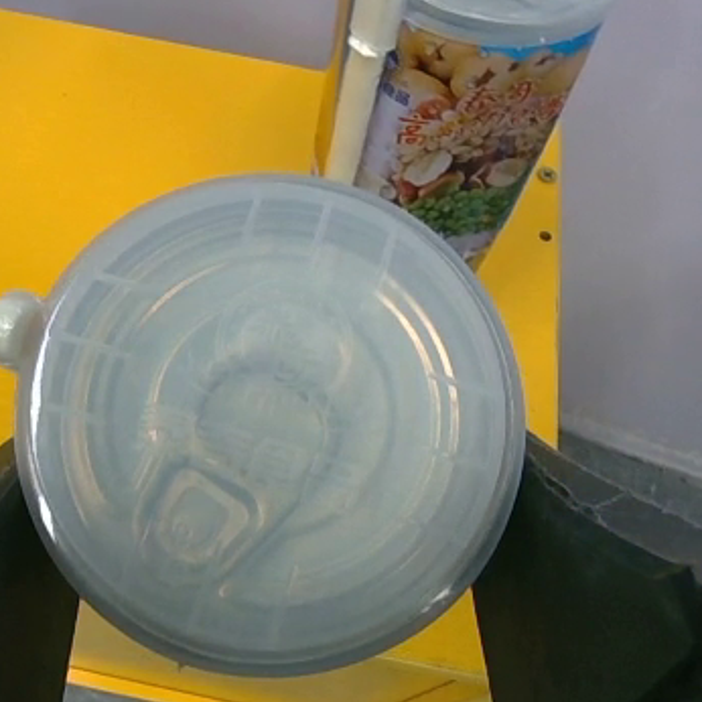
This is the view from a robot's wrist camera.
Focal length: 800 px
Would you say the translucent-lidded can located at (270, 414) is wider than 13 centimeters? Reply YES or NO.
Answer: NO
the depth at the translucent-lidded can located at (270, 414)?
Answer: 10.2 centimeters
